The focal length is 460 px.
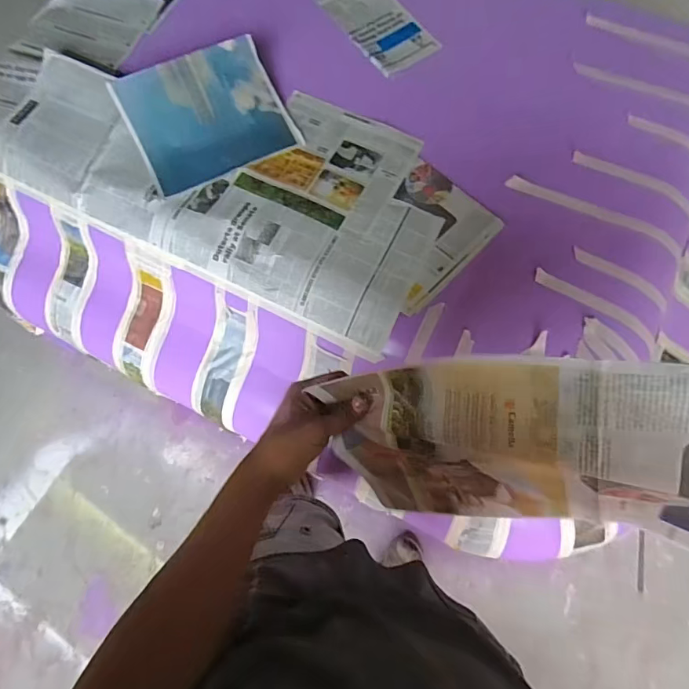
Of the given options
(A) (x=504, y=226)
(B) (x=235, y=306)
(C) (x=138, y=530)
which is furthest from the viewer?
(C) (x=138, y=530)

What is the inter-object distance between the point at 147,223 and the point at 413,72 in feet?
2.549

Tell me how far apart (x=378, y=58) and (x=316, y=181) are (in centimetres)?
32.7

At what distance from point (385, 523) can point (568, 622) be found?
514 mm

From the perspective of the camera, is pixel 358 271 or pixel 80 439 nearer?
pixel 358 271

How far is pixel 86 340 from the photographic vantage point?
1.124 meters

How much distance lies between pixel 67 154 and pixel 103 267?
0.240 metres

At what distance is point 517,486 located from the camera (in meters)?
0.495

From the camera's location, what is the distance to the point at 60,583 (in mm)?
1256

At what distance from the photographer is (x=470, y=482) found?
525 millimetres

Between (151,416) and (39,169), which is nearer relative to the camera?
(39,169)

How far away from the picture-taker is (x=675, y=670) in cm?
114.1

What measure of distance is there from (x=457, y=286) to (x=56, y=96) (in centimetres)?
93.3

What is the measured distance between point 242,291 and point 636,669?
51.81 inches

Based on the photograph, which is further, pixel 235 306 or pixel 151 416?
pixel 151 416

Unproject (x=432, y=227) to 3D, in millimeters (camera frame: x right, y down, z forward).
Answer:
(169, -224, 888)

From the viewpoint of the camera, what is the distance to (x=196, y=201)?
36.43 inches

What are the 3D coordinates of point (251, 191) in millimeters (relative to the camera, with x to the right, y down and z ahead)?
(-185, -305, 924)

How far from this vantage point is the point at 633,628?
3.856 ft

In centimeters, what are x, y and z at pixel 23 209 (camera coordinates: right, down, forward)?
(-72.4, -30.3, 104.7)

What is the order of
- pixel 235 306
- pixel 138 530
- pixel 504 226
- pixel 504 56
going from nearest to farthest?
pixel 504 226, pixel 235 306, pixel 504 56, pixel 138 530

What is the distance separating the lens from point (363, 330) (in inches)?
33.56

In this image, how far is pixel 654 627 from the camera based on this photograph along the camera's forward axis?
1.172 m
